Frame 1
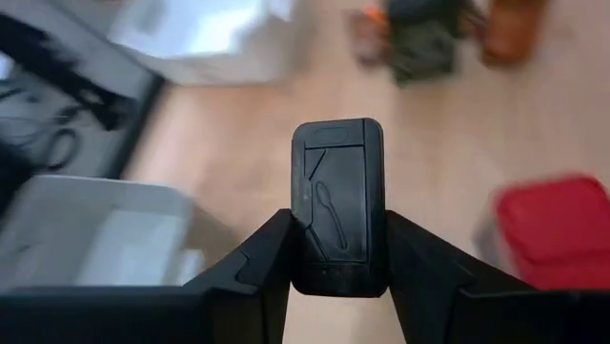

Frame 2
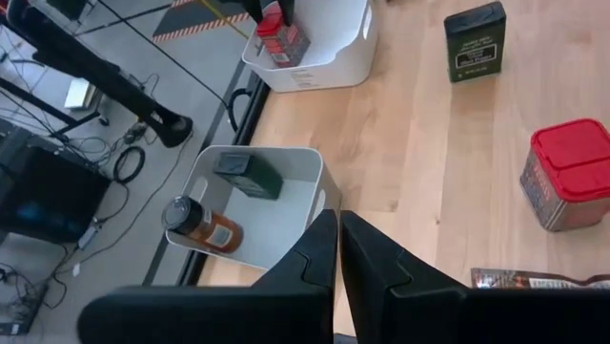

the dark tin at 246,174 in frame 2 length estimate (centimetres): 9
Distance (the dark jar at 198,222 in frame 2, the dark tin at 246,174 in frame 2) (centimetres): 8
